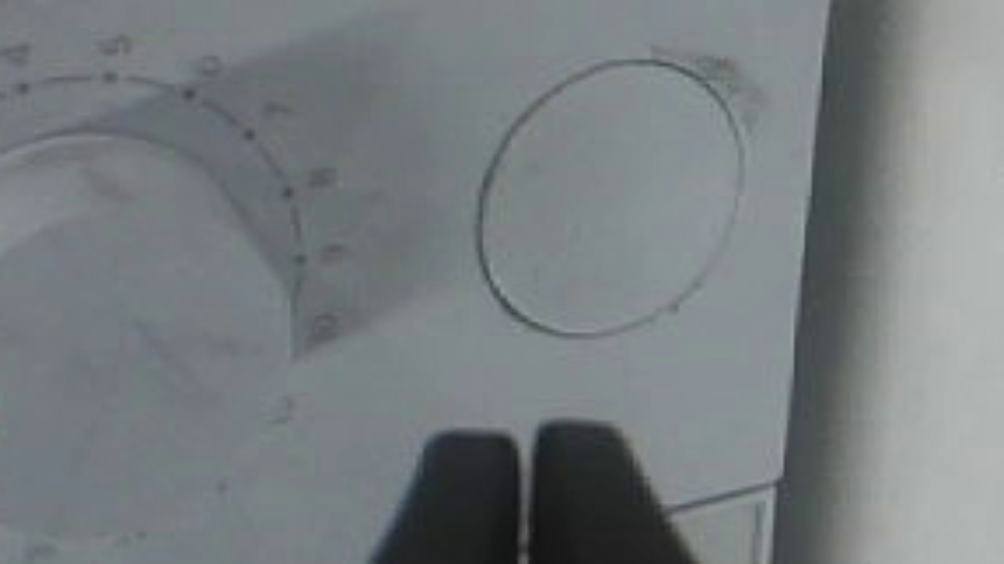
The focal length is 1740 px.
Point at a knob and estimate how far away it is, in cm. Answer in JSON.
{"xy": [85, 299], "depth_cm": 16.2}
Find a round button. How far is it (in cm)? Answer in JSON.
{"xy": [617, 183], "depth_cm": 20.3}
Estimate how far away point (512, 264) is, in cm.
20.1
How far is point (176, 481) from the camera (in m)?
0.173
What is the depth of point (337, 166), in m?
0.187
